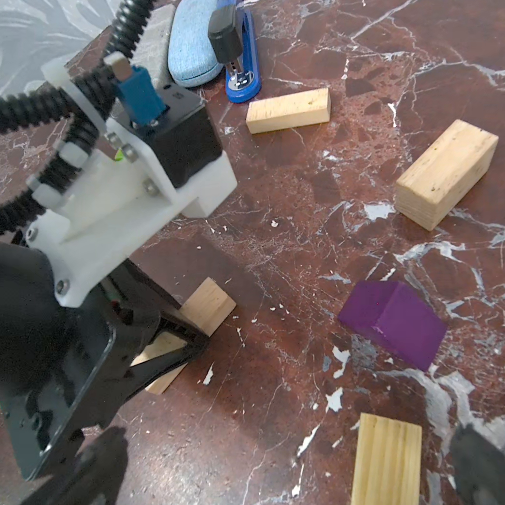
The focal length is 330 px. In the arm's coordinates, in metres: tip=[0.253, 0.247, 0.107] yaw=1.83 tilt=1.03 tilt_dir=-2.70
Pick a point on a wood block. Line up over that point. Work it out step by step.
Wood block: at (385, 476)
Where the gripper would land: (334, 453)
Gap right in the image ≈ 0.026 m
Gap up in the image ≈ -0.010 m
Image right, in the arm's axes = (cos(yaw), sin(yaw)) = (cos(1.83), sin(1.83)) = (-0.256, 0.967)
Image up, in the arm's axes = (-sin(yaw), cos(yaw)) = (-0.967, -0.256)
Move = gap right × image right + gap up × image up = 0.026 × (-0.256, 0.967) + (-0.010) × (-0.967, -0.256) = (0.003, 0.028) m
Target = tip + move = (0.253, 0.247) + (0.003, 0.028) = (0.256, 0.275) m
Length of the move = √(0.003² + 0.028²) = 0.028 m
Lined up before moving (within 0.02 m)? 0.028 ≥ 0.02, so no
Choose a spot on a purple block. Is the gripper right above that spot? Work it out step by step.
Purple block: at (393, 323)
Where the gripper would land: (334, 453)
Gap right in the image ≈ 0.041 m
Gap up in the image ≈ 0.055 m
Image right, in the arm's axes = (cos(yaw), sin(yaw)) = (cos(1.83), sin(1.83)) = (-0.256, 0.967)
Image up, in the arm's axes = (-sin(yaw), cos(yaw)) = (-0.967, -0.256)
Move = gap right × image right + gap up × image up = 0.041 × (-0.256, 0.967) + 0.055 × (-0.967, -0.256) = (-0.064, 0.026) m
Target = tip + move = (0.253, 0.247) + (-0.064, 0.026) = (0.189, 0.273) m
Length of the move = √((-0.064)² + 0.026²) = 0.069 m
Lined up (within 0.02 m)? 0.069 ≥ 0.02, so no
